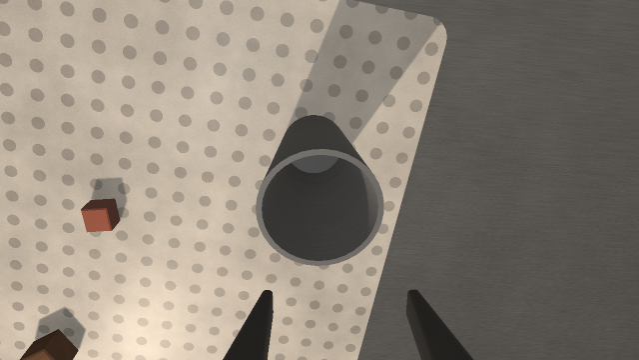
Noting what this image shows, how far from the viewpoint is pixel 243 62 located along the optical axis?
0.311m

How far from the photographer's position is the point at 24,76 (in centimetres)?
30.8

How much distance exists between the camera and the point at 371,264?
374 millimetres

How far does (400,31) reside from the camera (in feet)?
1.011

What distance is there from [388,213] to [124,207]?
202mm

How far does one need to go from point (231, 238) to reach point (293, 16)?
0.172 meters

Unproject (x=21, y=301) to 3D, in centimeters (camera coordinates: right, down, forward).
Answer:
(-24.2, 9.9, 37.3)

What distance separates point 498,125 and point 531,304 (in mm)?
168

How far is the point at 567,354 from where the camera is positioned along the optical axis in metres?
0.419

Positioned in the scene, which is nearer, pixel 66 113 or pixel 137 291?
pixel 66 113

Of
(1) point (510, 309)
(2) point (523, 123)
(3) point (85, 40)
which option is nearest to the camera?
(3) point (85, 40)

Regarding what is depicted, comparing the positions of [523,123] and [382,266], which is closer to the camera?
[523,123]

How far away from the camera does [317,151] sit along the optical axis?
221 mm

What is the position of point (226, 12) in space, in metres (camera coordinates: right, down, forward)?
(-0.061, -0.109, 0.299)

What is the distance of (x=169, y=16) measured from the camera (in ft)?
0.979

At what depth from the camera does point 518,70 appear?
0.322 m

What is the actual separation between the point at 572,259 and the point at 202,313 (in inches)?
12.31
